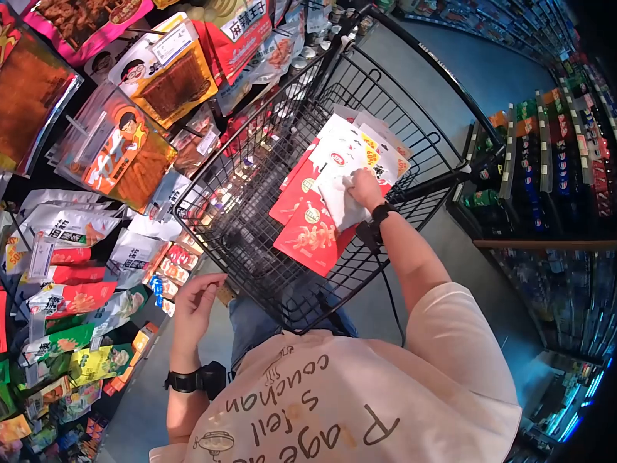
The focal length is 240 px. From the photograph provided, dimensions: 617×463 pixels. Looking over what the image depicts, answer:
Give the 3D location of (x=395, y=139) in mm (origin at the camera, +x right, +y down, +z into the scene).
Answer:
(228, -229, 548)

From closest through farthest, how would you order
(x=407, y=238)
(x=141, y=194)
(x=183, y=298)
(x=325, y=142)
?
1. (x=183, y=298)
2. (x=407, y=238)
3. (x=141, y=194)
4. (x=325, y=142)

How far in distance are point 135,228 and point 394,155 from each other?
0.752m

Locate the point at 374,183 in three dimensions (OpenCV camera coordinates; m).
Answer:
(0.150, -0.105, 0.513)

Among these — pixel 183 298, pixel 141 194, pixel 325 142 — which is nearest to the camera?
pixel 183 298

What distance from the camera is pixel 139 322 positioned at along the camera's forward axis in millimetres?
957

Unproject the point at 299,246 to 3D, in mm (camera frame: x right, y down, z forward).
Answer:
(-24, 39, 599)

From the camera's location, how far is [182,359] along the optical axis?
0.272m

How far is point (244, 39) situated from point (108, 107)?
1.097 feet

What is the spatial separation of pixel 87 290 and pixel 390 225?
25.47 inches

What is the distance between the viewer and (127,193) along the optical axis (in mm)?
370

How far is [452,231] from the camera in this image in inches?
60.82

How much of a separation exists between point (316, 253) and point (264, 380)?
1.286ft

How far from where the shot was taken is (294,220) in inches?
23.25

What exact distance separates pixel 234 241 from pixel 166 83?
2.945 feet

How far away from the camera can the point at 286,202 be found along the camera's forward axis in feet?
1.931

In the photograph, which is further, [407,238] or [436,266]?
[407,238]

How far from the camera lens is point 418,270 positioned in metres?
0.312

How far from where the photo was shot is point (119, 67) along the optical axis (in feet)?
0.692

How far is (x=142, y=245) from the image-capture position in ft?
2.101

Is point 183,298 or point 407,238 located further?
point 407,238

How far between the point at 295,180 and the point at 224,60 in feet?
1.120
